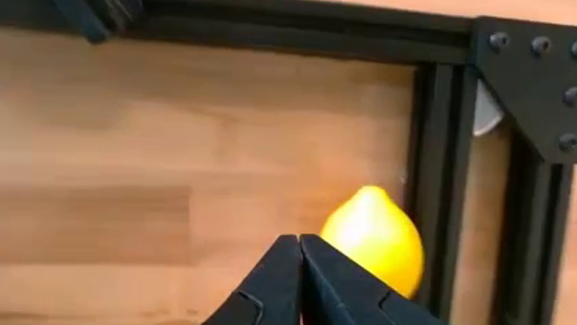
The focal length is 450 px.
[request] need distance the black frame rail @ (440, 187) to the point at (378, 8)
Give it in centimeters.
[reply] Approx. 8.0 centimeters.
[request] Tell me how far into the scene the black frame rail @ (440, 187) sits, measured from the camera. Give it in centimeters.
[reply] Approx. 20.0 centimeters.
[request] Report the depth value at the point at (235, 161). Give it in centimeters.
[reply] Approx. 19.5 centimeters.
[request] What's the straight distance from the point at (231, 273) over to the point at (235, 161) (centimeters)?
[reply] Approx. 5.1 centimeters.
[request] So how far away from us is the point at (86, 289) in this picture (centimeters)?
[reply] Approx. 18.6 centimeters.
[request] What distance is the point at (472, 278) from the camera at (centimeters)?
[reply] Approx. 22.7 centimeters.
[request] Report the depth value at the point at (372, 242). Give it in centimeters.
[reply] Approx. 17.7 centimeters.
